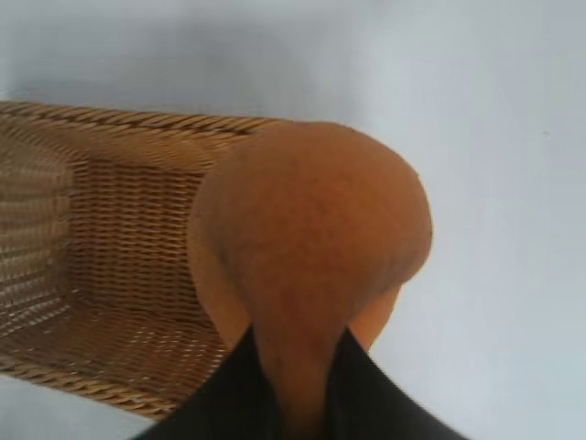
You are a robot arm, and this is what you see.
Between the spot at 306,396 and the spot at 134,219, the object deeper in the scene is the spot at 134,219.
Between the spot at 549,314 and the spot at 195,27, the object deeper in the scene is the spot at 195,27.
The vector from the spot at 195,27 to the spot at 134,219 has a length of 0.161 m.
In this image, the depth of the spot at 96,347 is roughly 0.347 m.
